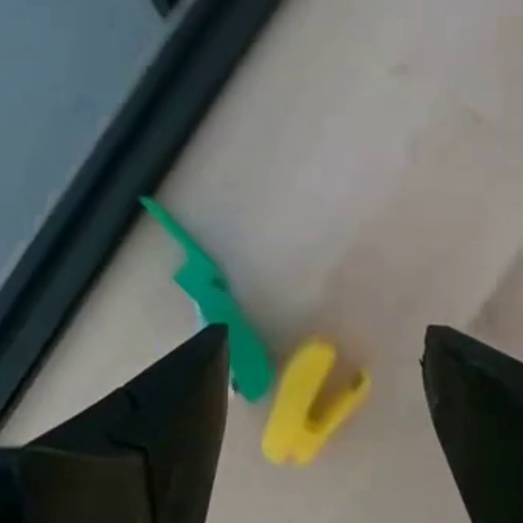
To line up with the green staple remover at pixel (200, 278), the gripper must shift left.
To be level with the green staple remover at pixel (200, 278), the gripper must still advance 52 millimetres.
